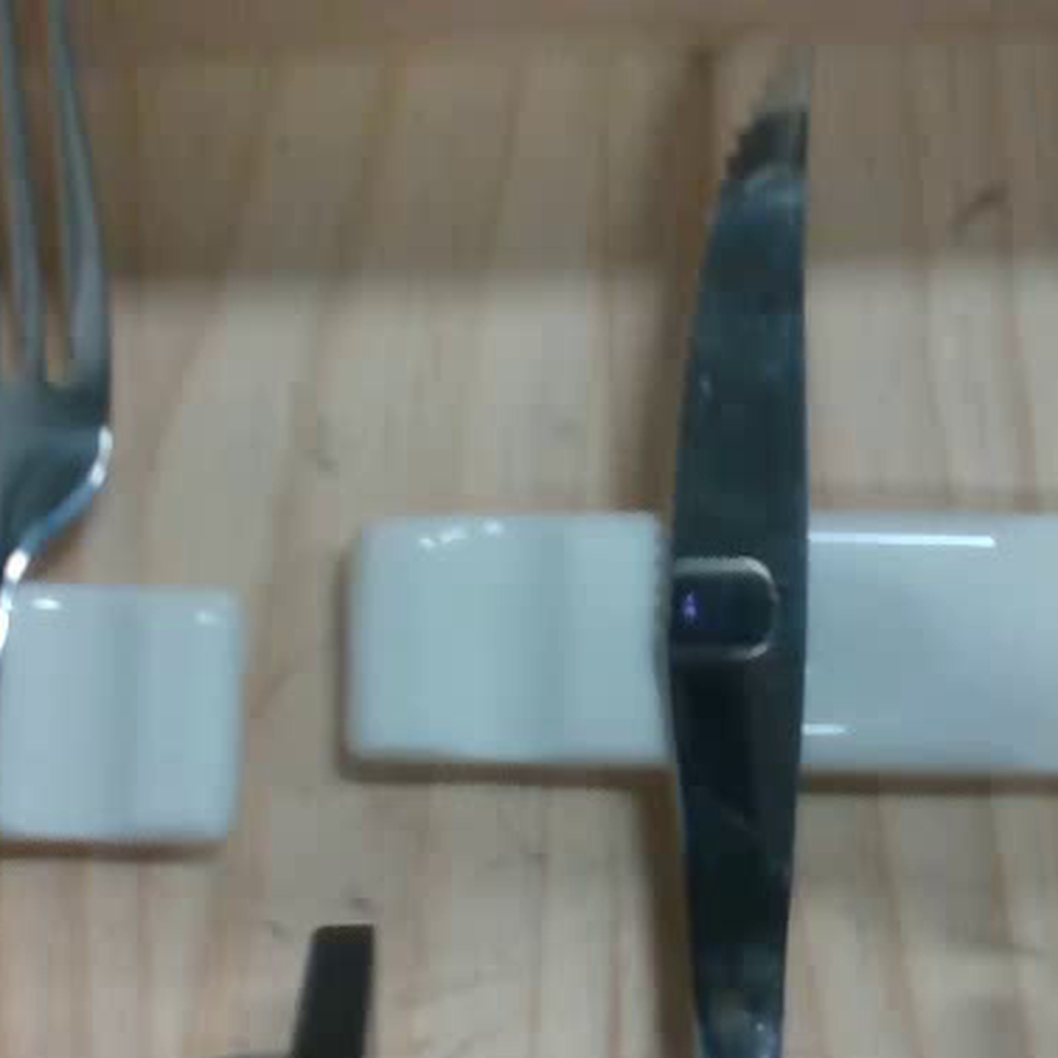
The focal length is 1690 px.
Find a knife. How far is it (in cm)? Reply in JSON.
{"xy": [736, 624], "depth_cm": 22.7}
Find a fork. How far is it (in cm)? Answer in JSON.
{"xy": [7, 442], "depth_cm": 23.3}
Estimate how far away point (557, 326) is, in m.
0.237
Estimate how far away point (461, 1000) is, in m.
0.233
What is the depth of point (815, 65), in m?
0.240
